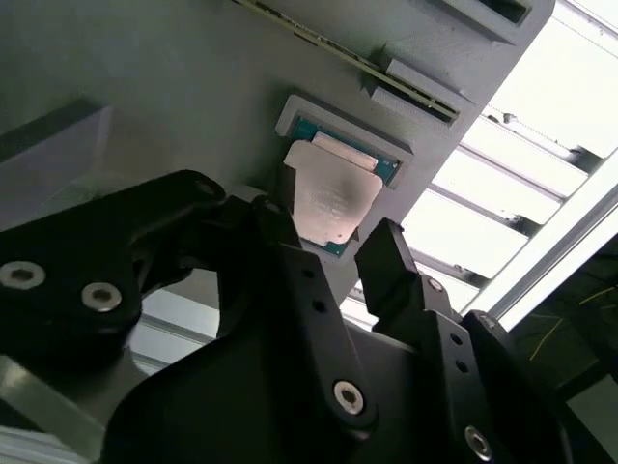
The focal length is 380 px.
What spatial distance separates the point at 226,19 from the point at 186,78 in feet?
0.09

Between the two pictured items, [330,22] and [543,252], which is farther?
[543,252]

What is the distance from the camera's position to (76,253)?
6.8 cm

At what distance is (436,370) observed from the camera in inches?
3.16

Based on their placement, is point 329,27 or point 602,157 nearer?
point 329,27

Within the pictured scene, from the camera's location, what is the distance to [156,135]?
0.558 ft

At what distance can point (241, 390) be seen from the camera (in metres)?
0.06

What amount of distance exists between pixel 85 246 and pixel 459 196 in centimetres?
16.7

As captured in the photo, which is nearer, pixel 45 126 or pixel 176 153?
pixel 45 126

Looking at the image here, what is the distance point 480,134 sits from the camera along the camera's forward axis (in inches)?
6.75

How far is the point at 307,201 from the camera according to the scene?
16.8 cm

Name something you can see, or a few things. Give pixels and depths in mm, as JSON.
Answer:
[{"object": "chip", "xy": [328, 198], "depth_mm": 167}]

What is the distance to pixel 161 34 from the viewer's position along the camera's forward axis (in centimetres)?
14.8

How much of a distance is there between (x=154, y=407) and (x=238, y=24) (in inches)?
5.46

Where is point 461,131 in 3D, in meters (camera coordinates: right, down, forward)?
(0.065, -0.042, 0.161)

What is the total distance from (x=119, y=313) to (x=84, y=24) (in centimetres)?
13.9

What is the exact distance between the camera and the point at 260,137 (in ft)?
0.55

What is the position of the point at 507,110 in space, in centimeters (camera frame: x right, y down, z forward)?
(8.8, -5.2, 16.6)
